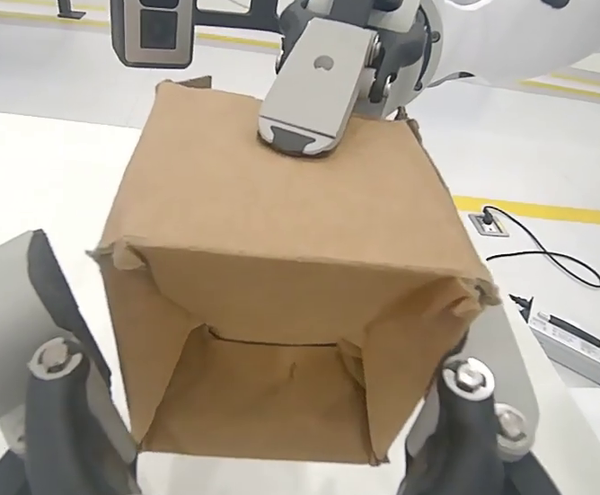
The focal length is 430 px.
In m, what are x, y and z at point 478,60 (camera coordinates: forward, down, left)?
(0.264, -0.112, -0.107)

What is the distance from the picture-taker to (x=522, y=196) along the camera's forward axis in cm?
190.3

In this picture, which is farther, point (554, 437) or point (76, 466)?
point (554, 437)

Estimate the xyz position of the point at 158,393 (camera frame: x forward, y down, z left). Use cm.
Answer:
(11.7, 4.1, 3.9)

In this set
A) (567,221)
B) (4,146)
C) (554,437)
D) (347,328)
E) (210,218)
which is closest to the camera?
(210,218)

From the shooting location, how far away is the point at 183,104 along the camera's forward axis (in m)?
0.116

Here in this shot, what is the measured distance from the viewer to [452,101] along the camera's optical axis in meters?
2.602

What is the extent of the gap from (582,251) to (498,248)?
0.356 metres

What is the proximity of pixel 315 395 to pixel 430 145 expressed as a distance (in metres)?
2.158

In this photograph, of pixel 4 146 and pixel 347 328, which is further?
pixel 4 146

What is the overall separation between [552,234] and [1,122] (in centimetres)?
182.6

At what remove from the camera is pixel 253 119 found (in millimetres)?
116

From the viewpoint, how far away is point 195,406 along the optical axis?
0.410 feet

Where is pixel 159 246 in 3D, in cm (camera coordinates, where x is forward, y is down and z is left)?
(7.9, 0.0, 2.6)

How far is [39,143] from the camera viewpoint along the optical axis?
0.454 m

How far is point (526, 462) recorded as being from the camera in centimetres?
8.1

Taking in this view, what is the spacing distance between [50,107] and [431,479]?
6.776 ft

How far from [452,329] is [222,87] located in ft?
7.541

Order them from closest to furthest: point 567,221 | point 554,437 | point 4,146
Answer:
point 554,437, point 4,146, point 567,221

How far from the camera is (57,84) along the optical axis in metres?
1.882

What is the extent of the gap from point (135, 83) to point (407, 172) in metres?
2.231

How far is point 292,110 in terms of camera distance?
0.352ft
